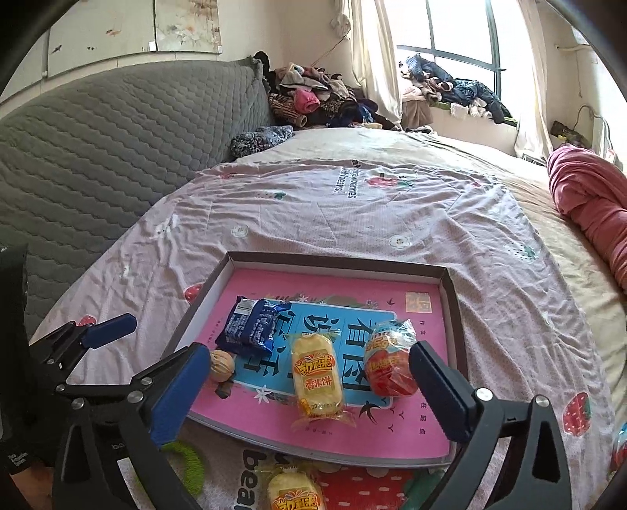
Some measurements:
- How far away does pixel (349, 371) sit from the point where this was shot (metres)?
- 0.222 m
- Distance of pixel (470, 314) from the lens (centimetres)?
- 24.5 cm
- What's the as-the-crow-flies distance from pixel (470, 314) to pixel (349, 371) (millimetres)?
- 166 mm
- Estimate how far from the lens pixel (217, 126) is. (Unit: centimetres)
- 88.2 cm
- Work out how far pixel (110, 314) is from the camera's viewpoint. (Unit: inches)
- 11.8 in
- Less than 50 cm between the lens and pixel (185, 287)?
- yes
